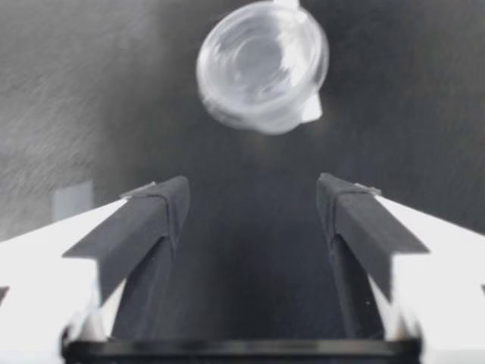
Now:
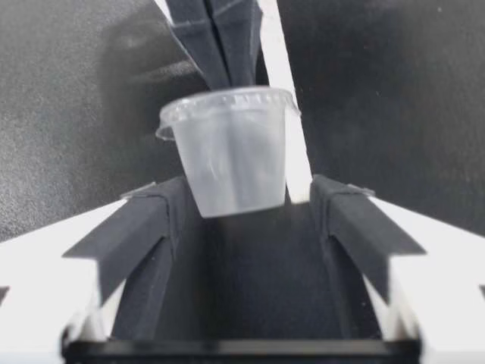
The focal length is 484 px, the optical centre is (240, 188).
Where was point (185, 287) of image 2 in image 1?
[204, 199]
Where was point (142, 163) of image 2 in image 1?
[164, 98]
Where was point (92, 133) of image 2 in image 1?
[118, 76]
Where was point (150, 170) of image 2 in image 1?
[170, 103]
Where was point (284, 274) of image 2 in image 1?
[290, 182]
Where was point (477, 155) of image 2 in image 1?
[456, 74]
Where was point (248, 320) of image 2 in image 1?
[259, 222]
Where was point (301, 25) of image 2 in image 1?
out of view
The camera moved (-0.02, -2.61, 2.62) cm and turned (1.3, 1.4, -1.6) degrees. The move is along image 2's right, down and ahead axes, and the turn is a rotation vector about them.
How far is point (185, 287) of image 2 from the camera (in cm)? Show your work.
Match in image 1: (204, 199)
Lens distortion: small
With the camera's turn undone = (204, 199) rotated by (-1.3, -1.4, 1.6) degrees = (192, 209)
Shift in y = 209 - 287 = -78 px
Pixels from centre = 209 - 188 = 21 px
Depth = (focal length * move down - pixels from centre * move ahead) / shift = (484 * (-2.61) - 21 * 2.62) / (-78) = (-1263.24 - 55.02) / (-78) = -1318.26 / (-78) = 16.9 cm
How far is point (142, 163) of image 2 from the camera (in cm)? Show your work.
Match in image 1: (164, 98)
Lens distortion: small
With the camera's turn undone = (164, 98) rotated by (-1.3, -1.4, 1.6) degrees = (155, 107)
Shift in y = 107 - 163 = -56 px
Pixels from centre = 107 - 188 = -81 px
Depth = (focal length * move down - pixels from centre * move ahead) / shift = (484 * (-2.61) - (-81) * 2.62) / (-56) = (-1263.24 - (-212.22)) / (-56) = -1051.02 / (-56) = 18.8 cm
